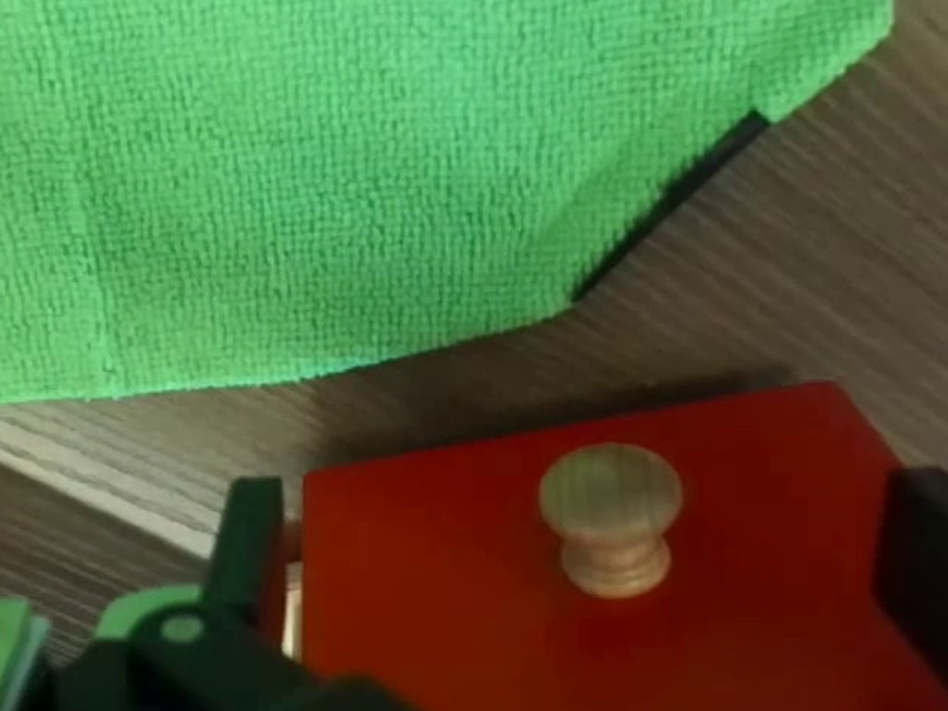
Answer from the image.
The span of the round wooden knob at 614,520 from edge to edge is 0.021 m.
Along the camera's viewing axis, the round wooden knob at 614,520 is 0.174 m out.
